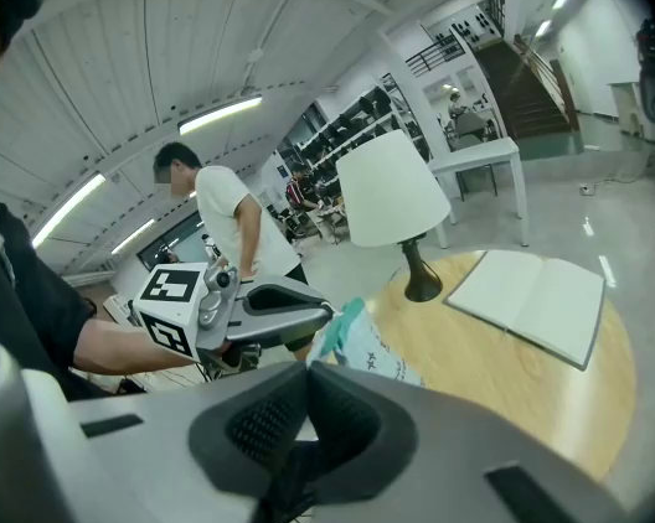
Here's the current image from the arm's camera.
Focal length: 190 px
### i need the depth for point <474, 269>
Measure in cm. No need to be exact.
roughly 41 centimetres

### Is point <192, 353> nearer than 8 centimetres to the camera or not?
no

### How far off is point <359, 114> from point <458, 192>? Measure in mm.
roughly 1810 millimetres

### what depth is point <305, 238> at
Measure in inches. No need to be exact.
roughly 177 inches

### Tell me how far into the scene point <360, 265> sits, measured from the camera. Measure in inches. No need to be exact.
roughly 93 inches

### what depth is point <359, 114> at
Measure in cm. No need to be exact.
roughly 235 centimetres

